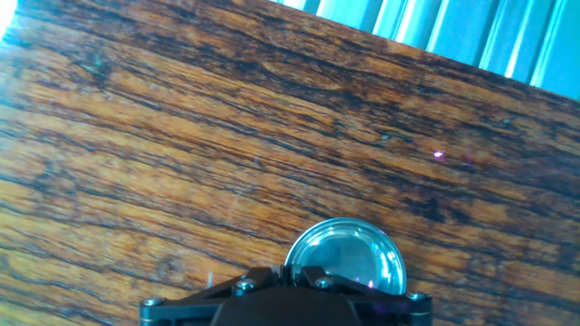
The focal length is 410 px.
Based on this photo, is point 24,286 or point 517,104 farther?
point 517,104

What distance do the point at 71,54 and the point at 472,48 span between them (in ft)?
0.873

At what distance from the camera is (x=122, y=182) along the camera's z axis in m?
0.265

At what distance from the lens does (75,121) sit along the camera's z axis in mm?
263

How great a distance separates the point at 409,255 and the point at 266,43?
17.1cm

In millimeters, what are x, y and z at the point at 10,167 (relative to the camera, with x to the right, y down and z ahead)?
(-179, 6, 260)

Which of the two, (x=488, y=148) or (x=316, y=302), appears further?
(x=488, y=148)

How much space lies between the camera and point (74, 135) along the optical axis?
0.263 meters

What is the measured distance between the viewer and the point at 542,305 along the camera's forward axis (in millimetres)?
282

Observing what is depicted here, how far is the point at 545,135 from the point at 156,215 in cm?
26.8

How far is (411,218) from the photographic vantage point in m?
0.277

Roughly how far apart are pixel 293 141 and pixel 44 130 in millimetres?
158

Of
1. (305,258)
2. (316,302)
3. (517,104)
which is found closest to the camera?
(316,302)

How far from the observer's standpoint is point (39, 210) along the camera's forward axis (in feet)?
0.858

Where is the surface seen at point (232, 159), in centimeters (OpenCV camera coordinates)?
(-4.0, 0.0, 27.0)

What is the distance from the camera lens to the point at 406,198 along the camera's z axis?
0.277 m

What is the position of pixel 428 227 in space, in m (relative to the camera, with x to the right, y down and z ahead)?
(0.092, 0.046, 0.278)

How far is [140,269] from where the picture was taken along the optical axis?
0.265 metres

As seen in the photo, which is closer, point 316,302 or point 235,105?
point 316,302

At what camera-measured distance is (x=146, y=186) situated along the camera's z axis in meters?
0.266

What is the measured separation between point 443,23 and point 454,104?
0.185 ft

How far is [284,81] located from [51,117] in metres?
0.151

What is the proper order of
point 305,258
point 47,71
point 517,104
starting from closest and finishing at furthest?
point 305,258 < point 47,71 < point 517,104
